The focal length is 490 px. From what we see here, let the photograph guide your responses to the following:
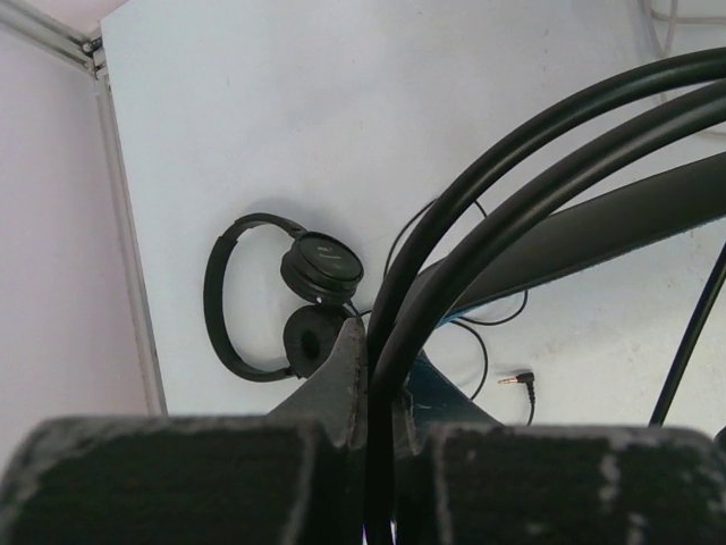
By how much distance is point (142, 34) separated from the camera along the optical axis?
1.969 ft

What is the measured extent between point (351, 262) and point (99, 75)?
47.8 centimetres

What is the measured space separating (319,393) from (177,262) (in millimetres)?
497

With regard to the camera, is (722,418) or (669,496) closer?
(669,496)

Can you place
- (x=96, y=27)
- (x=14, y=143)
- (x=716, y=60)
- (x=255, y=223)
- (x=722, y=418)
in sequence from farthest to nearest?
1. (x=96, y=27)
2. (x=14, y=143)
3. (x=255, y=223)
4. (x=722, y=418)
5. (x=716, y=60)

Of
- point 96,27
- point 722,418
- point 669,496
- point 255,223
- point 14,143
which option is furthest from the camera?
point 96,27

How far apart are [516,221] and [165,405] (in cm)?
54.7

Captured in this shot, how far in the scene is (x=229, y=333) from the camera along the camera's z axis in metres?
0.509

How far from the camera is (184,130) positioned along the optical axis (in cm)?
55.9

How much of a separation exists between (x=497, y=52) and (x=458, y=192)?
1.221ft

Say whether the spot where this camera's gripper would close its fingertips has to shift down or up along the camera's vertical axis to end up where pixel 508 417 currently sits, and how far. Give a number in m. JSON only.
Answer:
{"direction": "down", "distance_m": 0.099}

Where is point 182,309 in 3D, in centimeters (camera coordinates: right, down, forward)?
(-19.5, 4.0, 53.8)

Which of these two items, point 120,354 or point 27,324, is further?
point 120,354

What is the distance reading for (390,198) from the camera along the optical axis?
17.64 inches

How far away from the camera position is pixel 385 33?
18.36 inches

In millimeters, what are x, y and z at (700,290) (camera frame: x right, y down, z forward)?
(247, 13, 341)

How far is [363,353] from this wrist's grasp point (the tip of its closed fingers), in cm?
3.8

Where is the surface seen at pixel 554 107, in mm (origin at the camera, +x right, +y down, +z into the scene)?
(40, -34, 99)

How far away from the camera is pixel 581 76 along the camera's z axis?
388 mm

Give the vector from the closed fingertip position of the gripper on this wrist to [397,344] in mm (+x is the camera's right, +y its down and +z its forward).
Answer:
(0, -4, -57)

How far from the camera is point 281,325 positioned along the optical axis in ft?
1.587

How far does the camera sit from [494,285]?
0.103 m

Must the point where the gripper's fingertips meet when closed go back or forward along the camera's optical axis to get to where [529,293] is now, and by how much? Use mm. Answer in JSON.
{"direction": "forward", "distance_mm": 242}

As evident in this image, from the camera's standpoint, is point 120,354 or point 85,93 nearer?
point 120,354

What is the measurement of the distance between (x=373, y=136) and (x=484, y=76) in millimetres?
113

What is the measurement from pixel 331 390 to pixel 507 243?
0.042 metres

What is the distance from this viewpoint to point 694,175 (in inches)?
3.71
